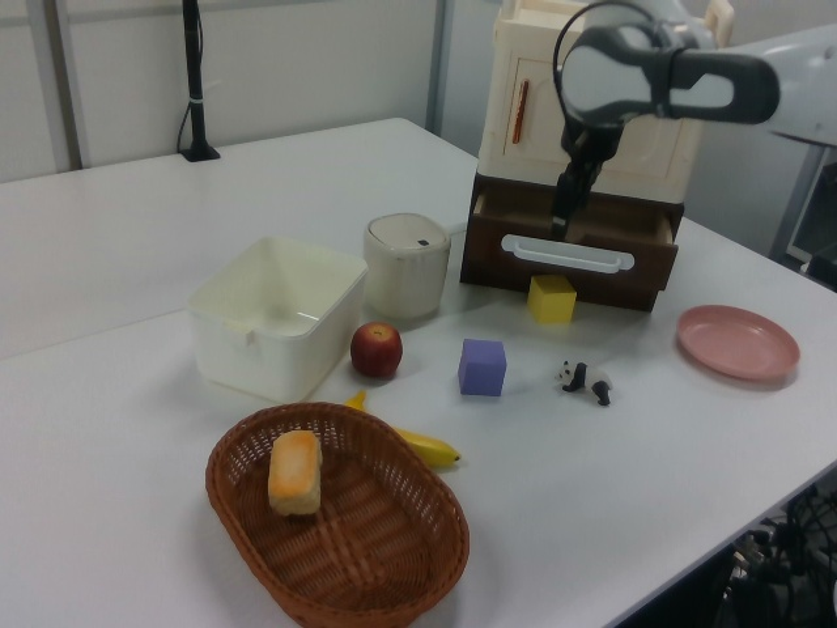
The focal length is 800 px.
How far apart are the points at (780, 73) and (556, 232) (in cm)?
43.0
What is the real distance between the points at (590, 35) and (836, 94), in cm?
26.1
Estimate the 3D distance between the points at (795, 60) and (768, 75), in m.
0.024
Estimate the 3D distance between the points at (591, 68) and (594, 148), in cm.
20.0
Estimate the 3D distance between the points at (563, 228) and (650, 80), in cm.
32.4
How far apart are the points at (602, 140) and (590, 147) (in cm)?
1.6
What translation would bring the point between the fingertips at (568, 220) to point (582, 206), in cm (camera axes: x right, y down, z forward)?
2.5, -2.4, 2.4
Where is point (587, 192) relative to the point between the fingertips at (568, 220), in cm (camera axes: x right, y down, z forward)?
2.9, -4.0, 0.7
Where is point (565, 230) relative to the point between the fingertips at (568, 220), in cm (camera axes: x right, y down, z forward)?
-1.2, 1.9, -4.5
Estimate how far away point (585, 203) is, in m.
1.149
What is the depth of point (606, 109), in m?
0.829
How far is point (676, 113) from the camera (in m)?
0.763
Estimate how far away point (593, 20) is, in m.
0.919
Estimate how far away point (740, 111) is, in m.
0.712
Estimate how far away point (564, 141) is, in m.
1.034
